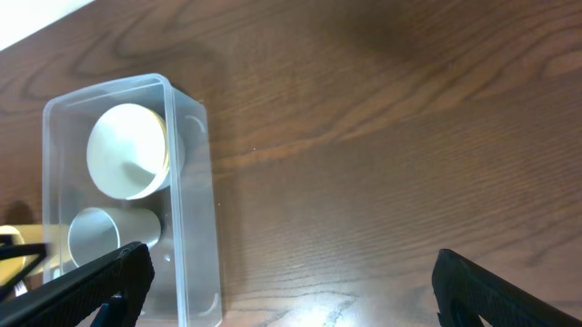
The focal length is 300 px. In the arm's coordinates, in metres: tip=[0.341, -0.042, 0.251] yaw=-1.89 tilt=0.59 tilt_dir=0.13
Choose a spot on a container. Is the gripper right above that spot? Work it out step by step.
Container: pixel (183, 301)
Spot straight below the gripper: (351, 213)
Gap right in the picture ~ -0.160 m
Gap up in the picture ~ -0.087 m
Picture right, in the arm's axes = (cos(yaw), sin(yaw)) = (cos(-1.89), sin(-1.89)) = (-0.314, -0.949)
Picture up, in the arm's axes = (-sin(yaw), cos(yaw)) = (0.949, -0.314)
Move = gap right * picture right + gap up * picture up = -0.160 * (-0.314, -0.949) + (-0.087) * (0.949, -0.314) = (-0.032, 0.179) m
Target = tip + move = (0.341, -0.042) + (-0.032, 0.179) = (0.309, 0.137) m
Length of the move = sqrt((-0.032)**2 + 0.179**2) = 0.182 m
Lined up (within 0.02 m)? 0.182 >= 0.02, so no
